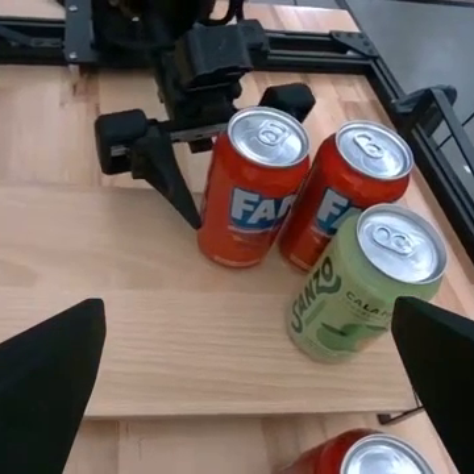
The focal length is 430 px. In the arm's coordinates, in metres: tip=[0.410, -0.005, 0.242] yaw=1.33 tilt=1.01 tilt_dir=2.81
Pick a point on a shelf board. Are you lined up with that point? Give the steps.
Shelf board: at (59, 290)
Spot straight below the gripper: (183, 458)
Error right in the picture: about -0.100 m
Error up in the picture: about 0.111 m
Picture right, in the arm's axes = (cos(yaw), sin(yaw)) = (cos(1.33), sin(1.33)) = (0.238, 0.971)
Picture up, in the arm's axes = (-sin(yaw), cos(yaw)) = (-0.971, 0.238)
Move = error right * picture right + error up * picture up = -0.100 * (0.238, 0.971) + 0.111 * (-0.971, 0.238) = (-0.132, -0.071) m
Goal = tip + move = (0.410, -0.005) + (-0.132, -0.071) = (0.278, -0.076) m
Distance to move = sqrt((-0.132)^2 + (-0.071)^2) = 0.150 m
Lined up (within 0.02 m)? 0.150 >= 0.02, so no
